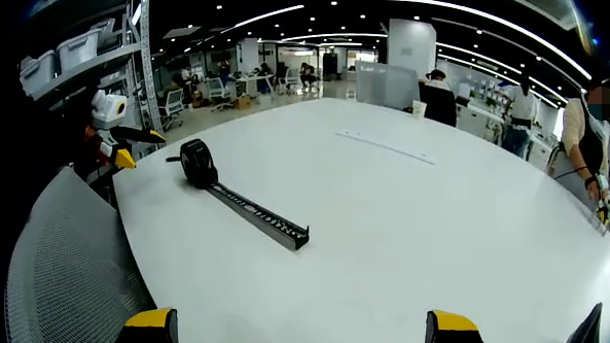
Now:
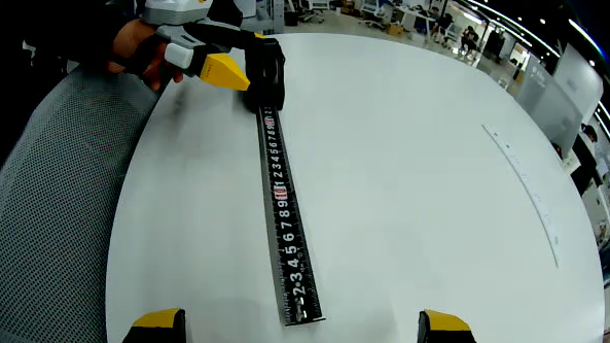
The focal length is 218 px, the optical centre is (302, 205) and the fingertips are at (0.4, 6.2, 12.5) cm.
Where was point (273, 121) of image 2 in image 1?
[222, 189]
